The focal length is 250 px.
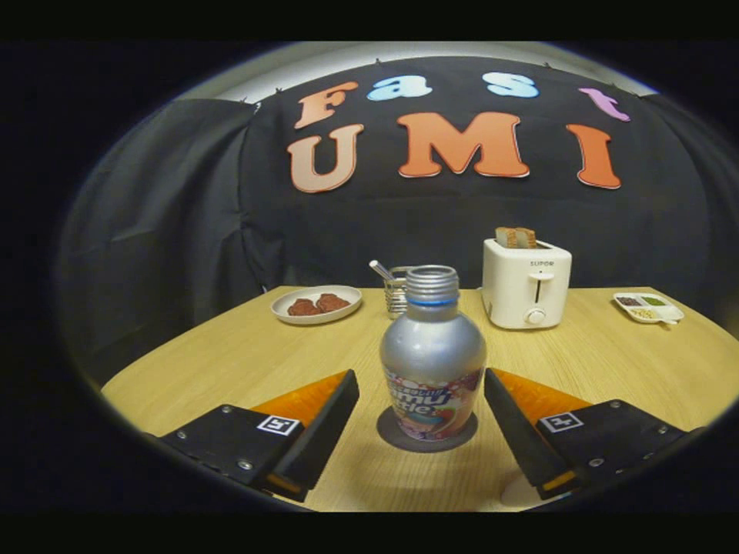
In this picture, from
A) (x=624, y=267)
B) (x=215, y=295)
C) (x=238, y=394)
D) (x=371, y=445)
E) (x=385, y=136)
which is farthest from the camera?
(x=215, y=295)

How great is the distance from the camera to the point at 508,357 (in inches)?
11.85

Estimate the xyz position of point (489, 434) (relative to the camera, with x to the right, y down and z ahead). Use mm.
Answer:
(108, 176, 178)

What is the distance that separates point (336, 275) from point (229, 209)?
2.278 feet

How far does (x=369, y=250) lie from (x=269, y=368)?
0.606 metres

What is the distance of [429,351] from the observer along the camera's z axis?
0.135 m

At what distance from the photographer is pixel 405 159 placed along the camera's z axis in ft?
2.360

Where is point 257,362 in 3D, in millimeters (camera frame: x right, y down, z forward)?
(-208, 169, 400)

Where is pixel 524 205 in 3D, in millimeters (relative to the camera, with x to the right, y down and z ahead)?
(422, -240, 583)

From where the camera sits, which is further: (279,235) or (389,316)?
(279,235)

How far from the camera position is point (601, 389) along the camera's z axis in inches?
6.60

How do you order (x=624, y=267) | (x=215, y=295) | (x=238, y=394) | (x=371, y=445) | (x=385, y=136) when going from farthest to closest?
(x=215, y=295) > (x=385, y=136) > (x=624, y=267) > (x=238, y=394) > (x=371, y=445)

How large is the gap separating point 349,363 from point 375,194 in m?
0.644

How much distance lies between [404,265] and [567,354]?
0.619 m

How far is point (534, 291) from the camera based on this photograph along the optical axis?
1.092 ft

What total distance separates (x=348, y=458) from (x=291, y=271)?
102.4 centimetres

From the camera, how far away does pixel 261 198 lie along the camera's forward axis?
1100 mm

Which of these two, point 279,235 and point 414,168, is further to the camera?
point 279,235

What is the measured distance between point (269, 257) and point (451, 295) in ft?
3.711

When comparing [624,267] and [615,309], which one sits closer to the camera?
[615,309]

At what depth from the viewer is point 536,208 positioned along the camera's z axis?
566 millimetres

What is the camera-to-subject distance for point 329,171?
0.873 meters

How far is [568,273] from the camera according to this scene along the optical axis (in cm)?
30.5
